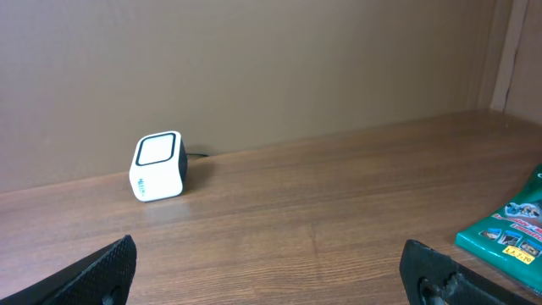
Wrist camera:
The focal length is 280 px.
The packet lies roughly 314 mm from the fingertips.
